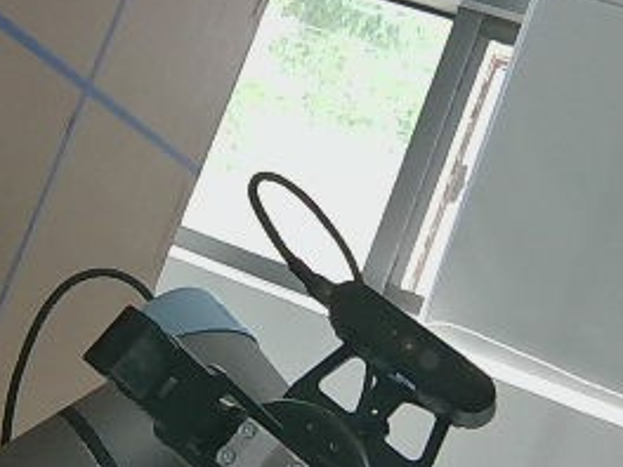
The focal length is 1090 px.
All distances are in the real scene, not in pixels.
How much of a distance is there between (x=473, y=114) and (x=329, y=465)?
7.849ft

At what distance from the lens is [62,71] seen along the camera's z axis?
39.53 inches

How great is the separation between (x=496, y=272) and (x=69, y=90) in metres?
1.638

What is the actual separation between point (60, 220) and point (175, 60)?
0.809 feet

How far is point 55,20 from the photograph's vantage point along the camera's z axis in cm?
95.6

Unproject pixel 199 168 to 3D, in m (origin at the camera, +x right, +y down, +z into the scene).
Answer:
(-0.146, -0.085, 1.420)

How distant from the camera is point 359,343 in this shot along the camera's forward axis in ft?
1.633

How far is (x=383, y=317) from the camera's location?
0.496 m

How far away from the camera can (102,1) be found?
1.027 meters

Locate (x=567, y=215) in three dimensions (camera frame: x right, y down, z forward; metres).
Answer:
(0.573, -0.041, 2.487)

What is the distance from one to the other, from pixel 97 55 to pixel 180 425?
71.6 centimetres

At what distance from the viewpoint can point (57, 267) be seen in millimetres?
1137

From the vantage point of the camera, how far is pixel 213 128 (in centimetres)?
142.5

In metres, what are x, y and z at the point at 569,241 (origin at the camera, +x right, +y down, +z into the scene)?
(0.577, 0.018, 2.482)

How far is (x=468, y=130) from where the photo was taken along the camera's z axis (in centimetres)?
277.5

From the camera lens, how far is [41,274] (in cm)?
110.8
